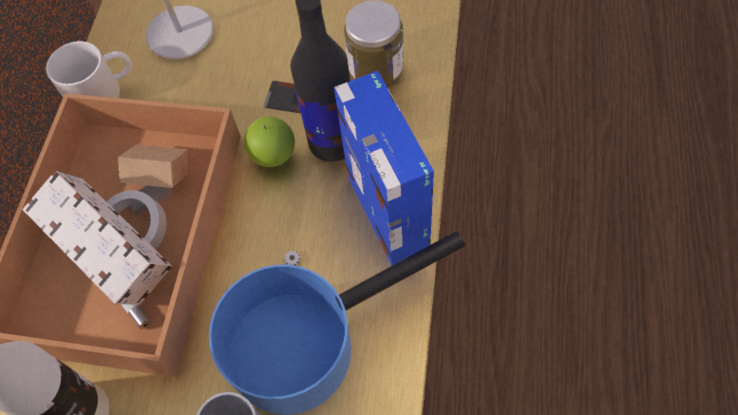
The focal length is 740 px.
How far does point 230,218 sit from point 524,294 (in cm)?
112.3

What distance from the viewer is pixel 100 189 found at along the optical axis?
1.106 meters

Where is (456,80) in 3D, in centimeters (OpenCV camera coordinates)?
(27.5, -40.1, 232.6)

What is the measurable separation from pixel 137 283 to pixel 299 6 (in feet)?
1.345

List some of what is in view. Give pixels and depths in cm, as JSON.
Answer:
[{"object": "bottle", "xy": [318, 79], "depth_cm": 93.9}, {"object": "pot", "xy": [296, 330], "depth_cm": 98.6}, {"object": "box", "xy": [386, 166], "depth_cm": 84.4}]

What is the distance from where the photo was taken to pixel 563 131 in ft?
7.272

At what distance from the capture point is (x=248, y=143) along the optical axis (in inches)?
41.97

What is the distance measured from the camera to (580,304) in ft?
6.446

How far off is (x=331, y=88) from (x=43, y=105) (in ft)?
3.305

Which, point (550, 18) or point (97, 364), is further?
point (550, 18)

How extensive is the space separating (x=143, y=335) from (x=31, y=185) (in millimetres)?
269

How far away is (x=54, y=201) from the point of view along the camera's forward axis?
3.192ft

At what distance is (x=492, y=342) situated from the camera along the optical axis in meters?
1.929

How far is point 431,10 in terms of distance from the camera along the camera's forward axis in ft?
4.058

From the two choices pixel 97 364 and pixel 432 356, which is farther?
pixel 432 356

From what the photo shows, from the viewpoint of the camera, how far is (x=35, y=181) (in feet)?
3.409

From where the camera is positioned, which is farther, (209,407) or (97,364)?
(97,364)

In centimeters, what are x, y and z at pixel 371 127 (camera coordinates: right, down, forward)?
(0.3, -9.4, 87.0)
